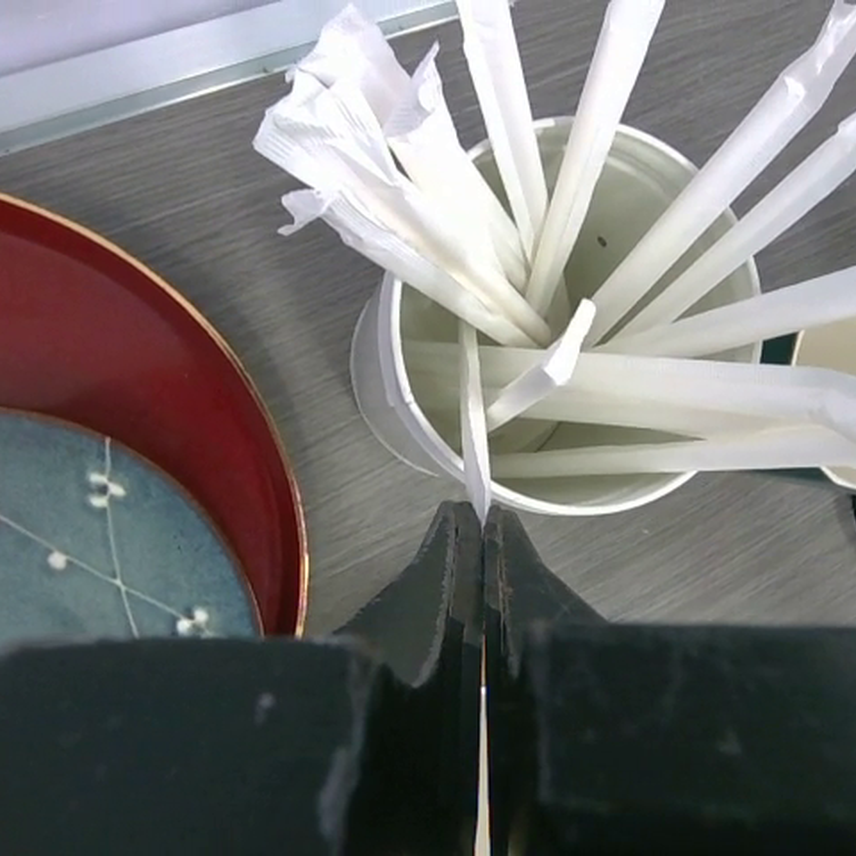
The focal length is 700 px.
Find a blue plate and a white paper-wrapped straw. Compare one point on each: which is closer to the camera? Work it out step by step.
Blue plate: at (59, 535), depth ≈ 27.0 cm
White paper-wrapped straw: at (805, 84), depth ≈ 15.6 cm
Compare the depths: 15.6 < 27.0
Answer: white paper-wrapped straw
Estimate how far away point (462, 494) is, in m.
0.33
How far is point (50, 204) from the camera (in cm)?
28.4
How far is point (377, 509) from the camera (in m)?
0.32
